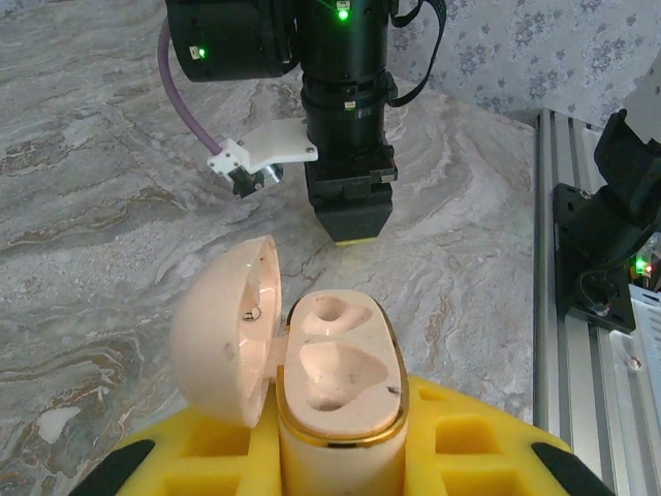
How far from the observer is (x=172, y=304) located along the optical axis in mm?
300

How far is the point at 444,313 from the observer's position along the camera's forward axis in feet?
1.125

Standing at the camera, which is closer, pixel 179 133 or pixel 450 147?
pixel 179 133

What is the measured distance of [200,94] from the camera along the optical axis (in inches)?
19.03

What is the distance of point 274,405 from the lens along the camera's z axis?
0.070m

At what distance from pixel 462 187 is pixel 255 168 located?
0.265 meters

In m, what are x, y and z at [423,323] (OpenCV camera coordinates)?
(0.072, 0.062, 0.332)

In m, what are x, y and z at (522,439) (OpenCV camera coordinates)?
(0.028, 0.029, 0.061)

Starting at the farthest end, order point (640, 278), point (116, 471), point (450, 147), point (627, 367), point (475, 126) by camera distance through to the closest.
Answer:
point (475, 126)
point (450, 147)
point (640, 278)
point (627, 367)
point (116, 471)

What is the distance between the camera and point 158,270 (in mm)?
316

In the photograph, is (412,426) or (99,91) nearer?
(412,426)

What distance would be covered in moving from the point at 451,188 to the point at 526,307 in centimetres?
15.8

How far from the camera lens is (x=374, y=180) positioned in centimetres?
28.7

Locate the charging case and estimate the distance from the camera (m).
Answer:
(341, 383), 0.072 m

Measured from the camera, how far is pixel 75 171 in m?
0.366

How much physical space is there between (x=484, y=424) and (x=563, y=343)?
334mm

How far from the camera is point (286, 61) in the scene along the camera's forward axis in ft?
0.815

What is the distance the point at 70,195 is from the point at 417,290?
0.312 m
